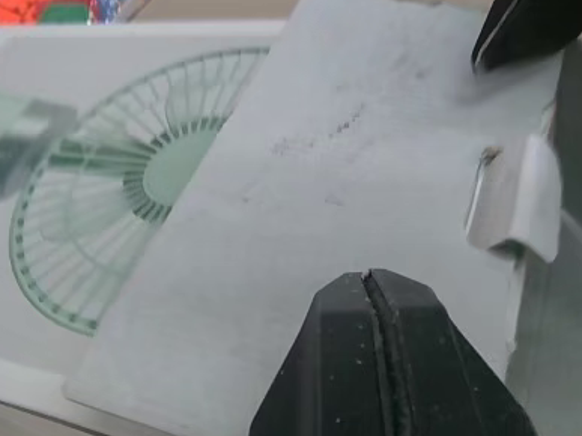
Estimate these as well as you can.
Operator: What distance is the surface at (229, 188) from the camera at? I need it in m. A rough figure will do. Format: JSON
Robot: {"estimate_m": 0.15}
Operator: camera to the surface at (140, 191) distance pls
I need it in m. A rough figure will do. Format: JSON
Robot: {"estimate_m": 0.16}
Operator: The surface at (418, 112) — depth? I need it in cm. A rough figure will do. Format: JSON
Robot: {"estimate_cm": 15}
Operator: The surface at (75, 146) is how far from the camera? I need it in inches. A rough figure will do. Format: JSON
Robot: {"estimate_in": 7}
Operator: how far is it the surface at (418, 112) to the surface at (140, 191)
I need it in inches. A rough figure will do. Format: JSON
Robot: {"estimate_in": 3}
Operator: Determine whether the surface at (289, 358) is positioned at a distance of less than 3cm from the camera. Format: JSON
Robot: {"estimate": false}
